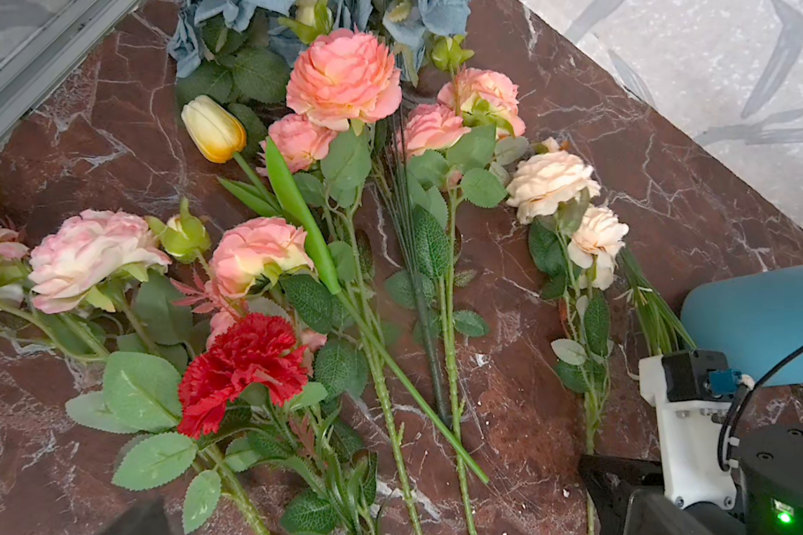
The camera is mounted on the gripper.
If the left and right halves of the photo were swapped, would the red carnation end up in the right half?
yes

Which way should the gripper move sideways to back away from the red carnation, left or right, from the camera's view?
right

